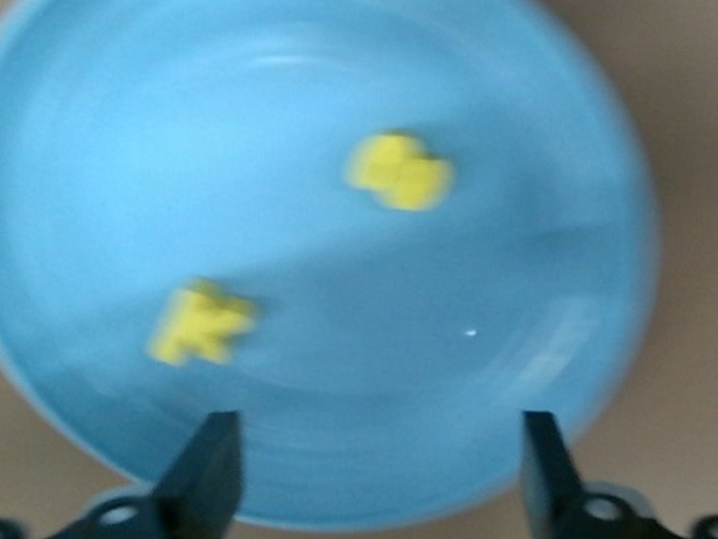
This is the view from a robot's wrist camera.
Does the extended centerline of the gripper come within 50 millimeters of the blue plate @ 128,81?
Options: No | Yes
No

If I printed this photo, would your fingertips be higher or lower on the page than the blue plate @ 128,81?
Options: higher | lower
lower

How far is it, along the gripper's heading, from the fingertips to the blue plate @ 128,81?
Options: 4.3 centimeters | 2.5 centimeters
2.5 centimeters

